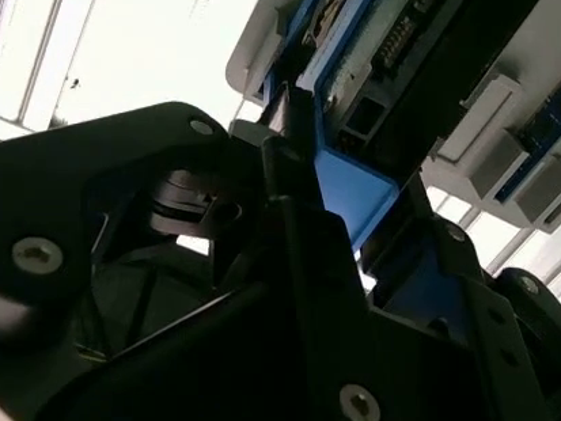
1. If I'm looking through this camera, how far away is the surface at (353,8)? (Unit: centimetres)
about 13.4 centimeters
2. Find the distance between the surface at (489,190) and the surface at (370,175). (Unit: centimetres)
about 18.2 centimeters
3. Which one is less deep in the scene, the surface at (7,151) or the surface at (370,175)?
the surface at (7,151)
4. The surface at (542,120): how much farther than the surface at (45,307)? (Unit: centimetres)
about 20.6 centimeters
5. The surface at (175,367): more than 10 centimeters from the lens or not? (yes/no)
no
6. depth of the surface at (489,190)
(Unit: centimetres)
about 27.7 centimeters
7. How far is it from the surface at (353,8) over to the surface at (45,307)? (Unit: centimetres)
about 10.6 centimeters
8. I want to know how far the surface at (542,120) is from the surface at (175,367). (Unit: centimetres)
about 25.7 centimeters
